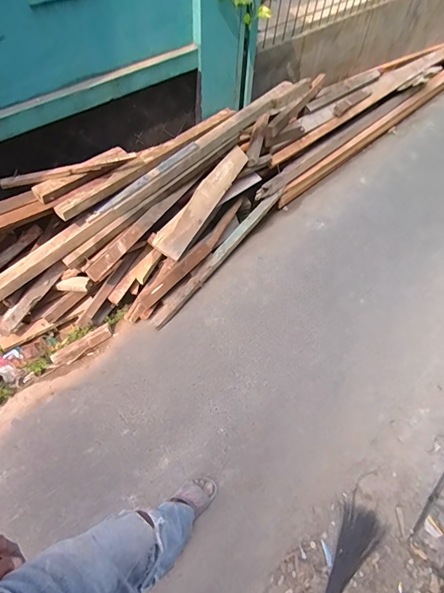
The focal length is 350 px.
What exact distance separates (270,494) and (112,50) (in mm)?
1855

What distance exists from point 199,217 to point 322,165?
1.136 meters

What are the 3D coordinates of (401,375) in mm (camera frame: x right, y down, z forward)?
(838, 367, 1647)

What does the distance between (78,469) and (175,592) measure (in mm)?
524

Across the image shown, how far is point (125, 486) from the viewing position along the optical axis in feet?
4.258

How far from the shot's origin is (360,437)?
1.505m

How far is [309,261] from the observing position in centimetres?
197.5

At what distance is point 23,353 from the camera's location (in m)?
1.610

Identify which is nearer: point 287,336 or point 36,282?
point 36,282

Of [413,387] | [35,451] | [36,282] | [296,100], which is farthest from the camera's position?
[296,100]

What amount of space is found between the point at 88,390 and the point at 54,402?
13.7 cm

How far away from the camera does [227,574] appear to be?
1.184m

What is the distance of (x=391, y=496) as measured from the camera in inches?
54.13

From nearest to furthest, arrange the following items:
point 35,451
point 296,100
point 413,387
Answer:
1. point 35,451
2. point 413,387
3. point 296,100

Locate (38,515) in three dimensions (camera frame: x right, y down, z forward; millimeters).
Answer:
(-635, 761, 1221)

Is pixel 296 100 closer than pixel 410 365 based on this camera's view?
No

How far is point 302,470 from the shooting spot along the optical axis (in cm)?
139.7

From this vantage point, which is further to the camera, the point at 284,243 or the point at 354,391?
the point at 284,243

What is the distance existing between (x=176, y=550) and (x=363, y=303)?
1.411 metres

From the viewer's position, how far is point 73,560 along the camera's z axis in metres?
0.556

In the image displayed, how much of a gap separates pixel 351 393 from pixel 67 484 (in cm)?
120.5

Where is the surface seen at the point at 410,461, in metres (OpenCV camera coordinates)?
(0.782, 0.683, 1.457)

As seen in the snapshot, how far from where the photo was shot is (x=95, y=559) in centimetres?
58.0
